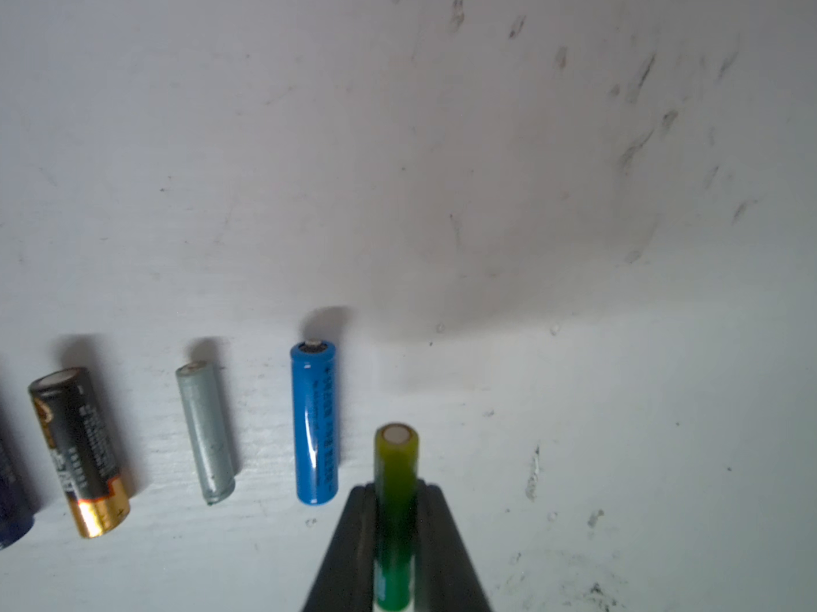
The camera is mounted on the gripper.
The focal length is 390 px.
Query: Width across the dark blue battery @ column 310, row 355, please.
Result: 1.3 cm
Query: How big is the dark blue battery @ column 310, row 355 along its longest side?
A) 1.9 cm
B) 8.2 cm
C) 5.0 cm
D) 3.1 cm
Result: C
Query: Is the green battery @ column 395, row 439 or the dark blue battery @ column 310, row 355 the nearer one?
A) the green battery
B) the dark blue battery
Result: A
